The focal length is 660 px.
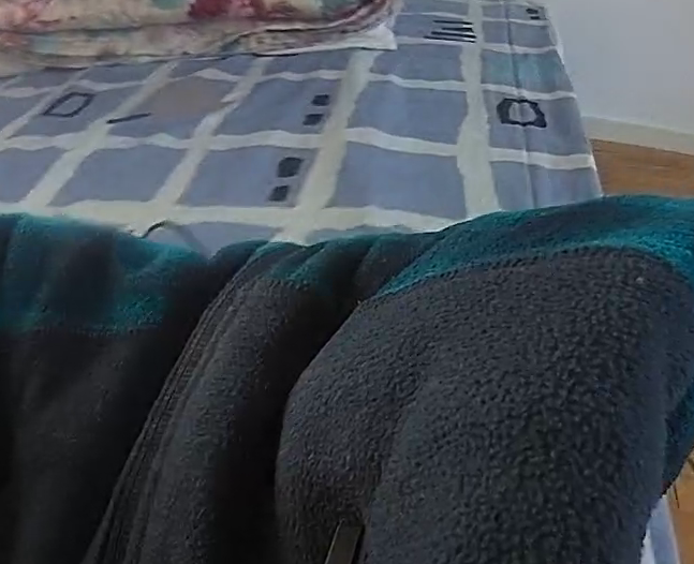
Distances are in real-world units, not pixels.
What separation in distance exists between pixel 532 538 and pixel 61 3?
1.040m

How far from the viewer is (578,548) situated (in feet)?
0.230

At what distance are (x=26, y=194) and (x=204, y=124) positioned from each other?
0.213 m

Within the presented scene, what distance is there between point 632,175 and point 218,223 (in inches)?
39.22

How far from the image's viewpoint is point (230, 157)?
663mm

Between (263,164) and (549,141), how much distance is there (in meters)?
0.305

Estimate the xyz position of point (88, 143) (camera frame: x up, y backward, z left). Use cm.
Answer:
(16.4, -71.8, 29.9)

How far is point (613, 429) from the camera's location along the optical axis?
0.078m

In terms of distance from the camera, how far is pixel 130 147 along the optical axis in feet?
2.301

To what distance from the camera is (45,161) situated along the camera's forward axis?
692 millimetres

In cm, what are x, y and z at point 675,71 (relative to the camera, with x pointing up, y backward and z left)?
(48.1, -127.5, -69.0)

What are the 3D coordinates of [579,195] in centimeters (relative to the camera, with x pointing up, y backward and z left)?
(8.5, -59.8, -21.6)

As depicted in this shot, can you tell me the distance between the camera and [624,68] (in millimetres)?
1299

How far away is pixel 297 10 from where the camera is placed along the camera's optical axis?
2.874ft

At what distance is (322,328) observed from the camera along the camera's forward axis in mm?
164

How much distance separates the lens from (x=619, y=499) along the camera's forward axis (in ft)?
0.241

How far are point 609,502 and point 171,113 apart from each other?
772 mm

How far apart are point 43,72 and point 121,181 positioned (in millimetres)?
461
